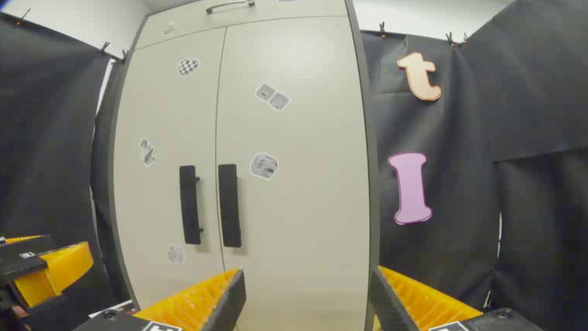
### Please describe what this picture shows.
The picture shows a pale two-door cabinet with black handles and several stickers, standing in front of dark fabric with decorative letters, while orange and black gripper fingers are visible at the bottom.

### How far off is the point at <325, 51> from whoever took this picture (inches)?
15 in

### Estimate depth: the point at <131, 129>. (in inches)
16 in

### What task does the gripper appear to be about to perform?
Apparently opening a cabinet door.

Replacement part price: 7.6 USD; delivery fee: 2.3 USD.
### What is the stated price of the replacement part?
The replacement part is priced at 7.6 USD.

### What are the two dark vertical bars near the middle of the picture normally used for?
They are normally used for pulling something open or pushing it closed.

